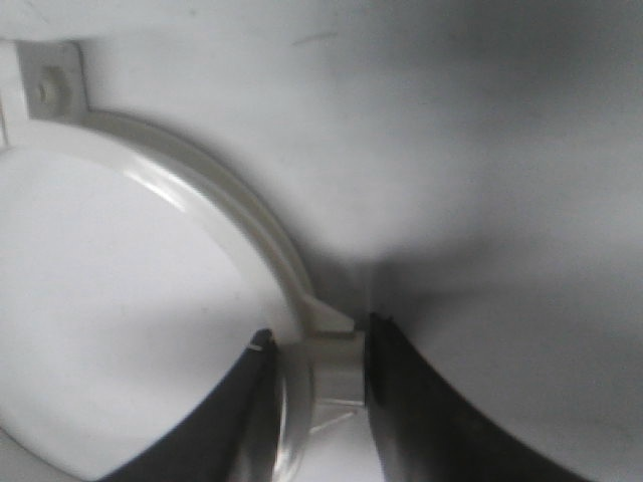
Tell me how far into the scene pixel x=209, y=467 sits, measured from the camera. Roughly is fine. That's 6 cm.
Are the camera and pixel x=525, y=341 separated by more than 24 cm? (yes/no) No.
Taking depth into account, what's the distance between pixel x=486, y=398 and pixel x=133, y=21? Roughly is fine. Best guess: 13 cm.
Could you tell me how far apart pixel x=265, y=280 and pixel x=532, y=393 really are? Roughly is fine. 8 cm or so.
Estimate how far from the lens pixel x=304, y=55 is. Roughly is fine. I'd say 11 cm.
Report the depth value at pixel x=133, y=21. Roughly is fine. Around 12 cm.
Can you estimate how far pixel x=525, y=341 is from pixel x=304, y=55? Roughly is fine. Approximately 9 cm.
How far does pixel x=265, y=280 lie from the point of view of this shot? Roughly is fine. About 11 cm.
